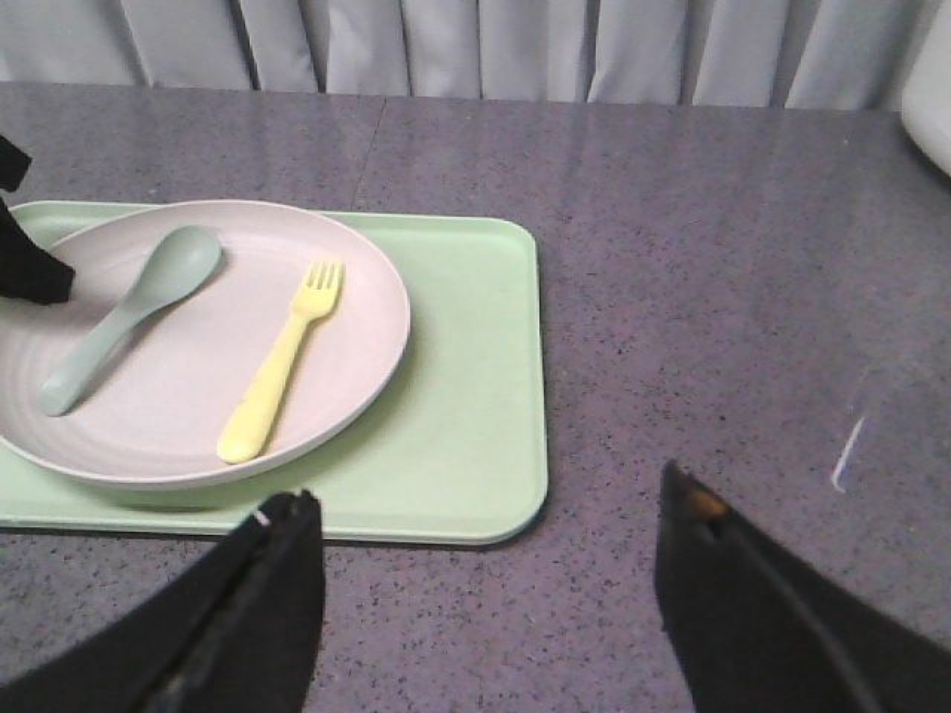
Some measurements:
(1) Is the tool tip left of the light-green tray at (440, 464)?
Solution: nope
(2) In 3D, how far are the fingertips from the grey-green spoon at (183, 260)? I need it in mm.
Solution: It measures 419 mm.
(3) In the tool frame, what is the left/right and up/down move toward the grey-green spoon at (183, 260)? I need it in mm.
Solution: To line the gripper up with the grey-green spoon at (183, 260) in its own frame, it should move 193 mm to the left and 50 mm down.
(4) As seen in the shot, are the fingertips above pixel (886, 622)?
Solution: Yep.
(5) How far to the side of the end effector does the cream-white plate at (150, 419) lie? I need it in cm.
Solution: For the cream-white plate at (150, 419): 17.1 cm to the left.
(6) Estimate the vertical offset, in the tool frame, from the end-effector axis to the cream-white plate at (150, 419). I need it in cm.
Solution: For the arm to point straight at the cream-white plate at (150, 419), its up/down shift in the tool frame is 10.2 cm down.
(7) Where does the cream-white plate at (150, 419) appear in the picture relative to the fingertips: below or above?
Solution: In the picture, the cream-white plate at (150, 419) is above the fingertips.
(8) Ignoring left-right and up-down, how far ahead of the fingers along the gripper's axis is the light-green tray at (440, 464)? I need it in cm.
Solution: Roughly 22.0 cm.
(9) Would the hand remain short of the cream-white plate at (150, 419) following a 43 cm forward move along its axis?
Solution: nope
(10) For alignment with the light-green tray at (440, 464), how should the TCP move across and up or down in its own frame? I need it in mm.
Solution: The alignment correction needed for the light-green tray at (440, 464) in the gripper's own frame is 20 mm to the left and 114 mm down.
